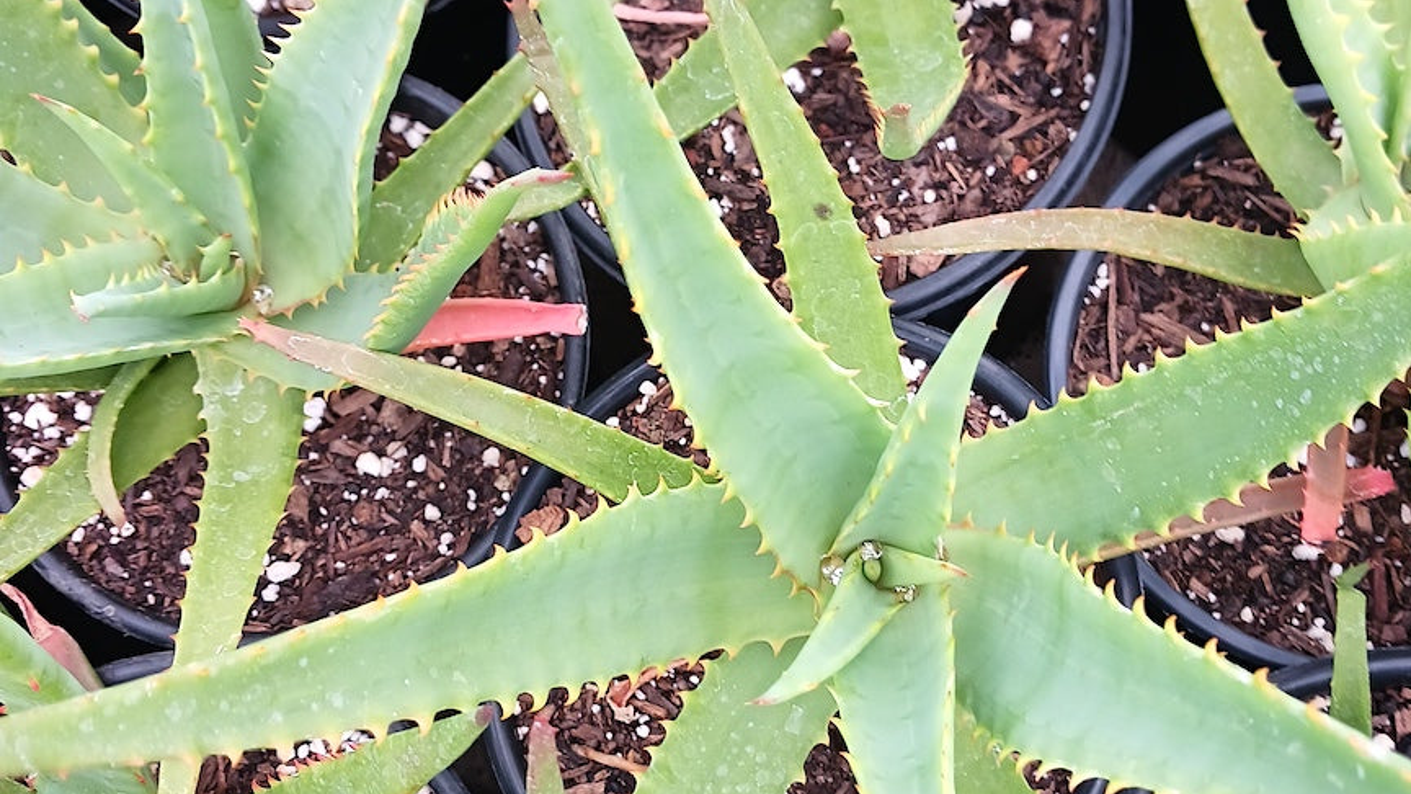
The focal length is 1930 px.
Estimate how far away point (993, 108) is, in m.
0.595
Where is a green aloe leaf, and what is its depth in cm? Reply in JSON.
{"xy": [693, 260], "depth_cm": 37.1}
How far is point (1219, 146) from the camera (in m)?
0.589
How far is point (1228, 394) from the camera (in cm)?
39.6
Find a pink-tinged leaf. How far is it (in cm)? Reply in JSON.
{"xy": [1263, 505], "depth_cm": 52.2}
